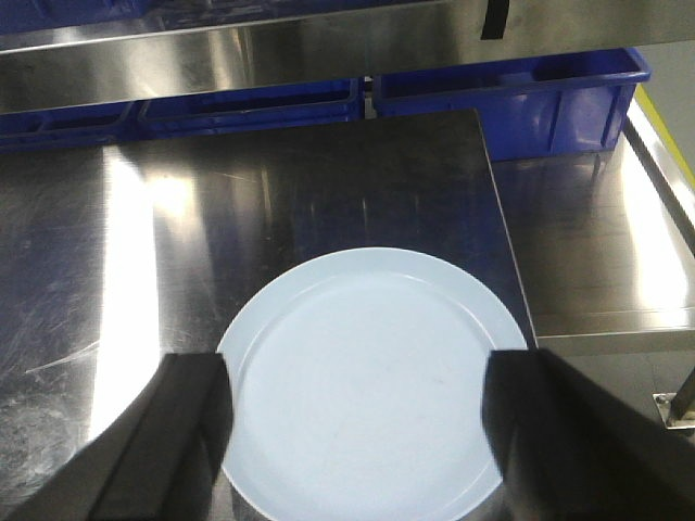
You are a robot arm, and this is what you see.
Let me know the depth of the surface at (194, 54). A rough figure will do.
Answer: 18 inches.
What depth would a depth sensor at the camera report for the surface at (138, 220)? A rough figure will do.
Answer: 18 inches.
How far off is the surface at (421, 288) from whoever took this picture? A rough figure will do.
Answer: 14 inches.
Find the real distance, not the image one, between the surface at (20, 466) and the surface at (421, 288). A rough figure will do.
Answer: 10 inches.
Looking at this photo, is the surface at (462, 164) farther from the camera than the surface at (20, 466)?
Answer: Yes.
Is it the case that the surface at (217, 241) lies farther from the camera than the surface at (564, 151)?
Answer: No.
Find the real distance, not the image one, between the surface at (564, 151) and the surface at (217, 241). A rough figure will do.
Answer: 35 inches.
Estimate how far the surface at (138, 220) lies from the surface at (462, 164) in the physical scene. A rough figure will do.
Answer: 11 inches.
